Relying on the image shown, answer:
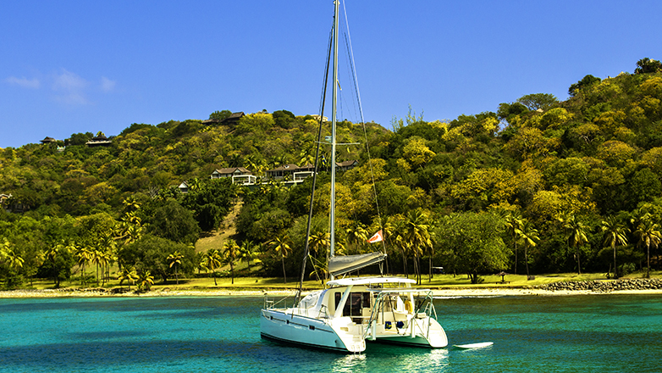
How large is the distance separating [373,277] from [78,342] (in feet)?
74.1

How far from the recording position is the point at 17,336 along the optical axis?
151 ft

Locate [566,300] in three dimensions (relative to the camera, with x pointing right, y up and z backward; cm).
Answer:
(2250, -1091, -6622)

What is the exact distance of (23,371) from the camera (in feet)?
99.7

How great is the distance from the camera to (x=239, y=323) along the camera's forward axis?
51.3 metres

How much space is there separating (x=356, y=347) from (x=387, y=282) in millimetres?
3247

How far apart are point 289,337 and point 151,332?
15.7 metres

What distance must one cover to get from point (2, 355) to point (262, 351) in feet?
45.3

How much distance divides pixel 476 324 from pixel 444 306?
1663 cm

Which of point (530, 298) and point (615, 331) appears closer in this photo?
point (615, 331)

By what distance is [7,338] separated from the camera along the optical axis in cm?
4455

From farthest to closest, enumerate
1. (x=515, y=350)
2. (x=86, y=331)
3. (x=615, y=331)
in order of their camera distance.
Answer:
(x=86, y=331) → (x=615, y=331) → (x=515, y=350)

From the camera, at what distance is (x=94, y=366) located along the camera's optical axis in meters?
31.6

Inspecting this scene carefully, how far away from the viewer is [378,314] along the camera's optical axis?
31.5 meters

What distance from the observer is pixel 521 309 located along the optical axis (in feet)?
186

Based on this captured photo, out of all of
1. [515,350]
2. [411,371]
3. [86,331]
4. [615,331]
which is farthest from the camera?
[86,331]

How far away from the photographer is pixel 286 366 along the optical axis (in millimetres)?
29580

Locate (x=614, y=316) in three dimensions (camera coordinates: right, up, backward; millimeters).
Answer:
(19960, -9189, -48849)

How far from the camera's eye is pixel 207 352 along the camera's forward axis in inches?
1396

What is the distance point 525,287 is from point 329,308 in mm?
51379

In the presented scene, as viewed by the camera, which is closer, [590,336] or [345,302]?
[345,302]

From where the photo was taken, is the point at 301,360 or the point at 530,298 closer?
the point at 301,360

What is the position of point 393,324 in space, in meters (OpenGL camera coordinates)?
(2.82, -6.25, -31.39)
